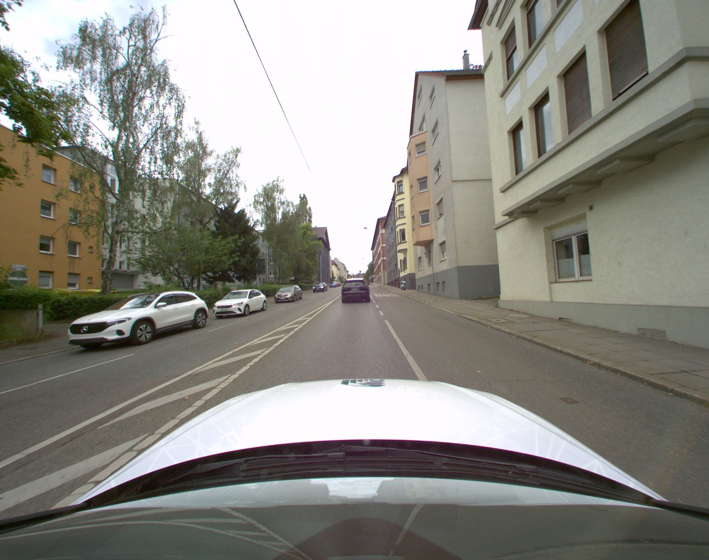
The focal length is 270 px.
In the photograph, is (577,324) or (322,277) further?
(322,277)

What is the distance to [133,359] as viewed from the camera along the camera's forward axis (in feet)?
21.5

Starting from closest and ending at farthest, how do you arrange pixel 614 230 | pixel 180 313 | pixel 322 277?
pixel 614 230 → pixel 180 313 → pixel 322 277

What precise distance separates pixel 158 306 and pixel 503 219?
13719 millimetres

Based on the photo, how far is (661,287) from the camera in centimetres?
556

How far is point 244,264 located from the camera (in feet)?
82.6

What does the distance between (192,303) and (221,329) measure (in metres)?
1.68

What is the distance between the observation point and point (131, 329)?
308 inches

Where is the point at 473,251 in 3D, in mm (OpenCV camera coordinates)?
(7294, -1687, 16938)

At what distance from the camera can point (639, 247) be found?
5.97m

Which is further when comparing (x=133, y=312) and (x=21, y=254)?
(x=21, y=254)

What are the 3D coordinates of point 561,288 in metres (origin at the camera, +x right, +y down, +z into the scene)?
(6.41, 0.31, 8.41)

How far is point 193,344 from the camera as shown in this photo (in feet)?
25.9

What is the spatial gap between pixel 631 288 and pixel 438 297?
44.3ft

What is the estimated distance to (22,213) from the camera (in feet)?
62.4

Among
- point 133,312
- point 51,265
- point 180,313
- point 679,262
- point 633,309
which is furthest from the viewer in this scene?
point 51,265

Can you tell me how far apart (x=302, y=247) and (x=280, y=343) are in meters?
39.9

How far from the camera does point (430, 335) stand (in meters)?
7.37

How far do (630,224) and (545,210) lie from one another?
2954 mm

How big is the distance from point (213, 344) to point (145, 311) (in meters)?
3.02

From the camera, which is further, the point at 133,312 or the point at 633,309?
the point at 133,312

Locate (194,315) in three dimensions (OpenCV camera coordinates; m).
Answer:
(-6.63, 1.48, 10.67)

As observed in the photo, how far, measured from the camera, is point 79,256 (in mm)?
22919
